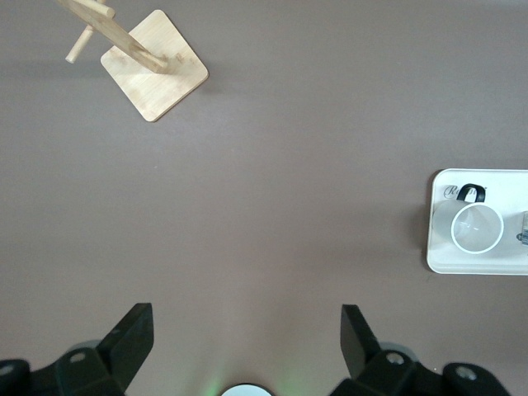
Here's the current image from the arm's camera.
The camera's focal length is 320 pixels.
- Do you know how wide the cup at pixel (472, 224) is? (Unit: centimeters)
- 9.5 cm.
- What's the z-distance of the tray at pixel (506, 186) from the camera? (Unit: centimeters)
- 65.3 cm.
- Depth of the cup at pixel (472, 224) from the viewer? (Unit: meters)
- 0.663 m.
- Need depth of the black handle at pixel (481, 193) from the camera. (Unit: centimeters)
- 64.0 cm.
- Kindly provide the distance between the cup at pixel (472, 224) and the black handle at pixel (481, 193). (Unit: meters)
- 0.069 m.
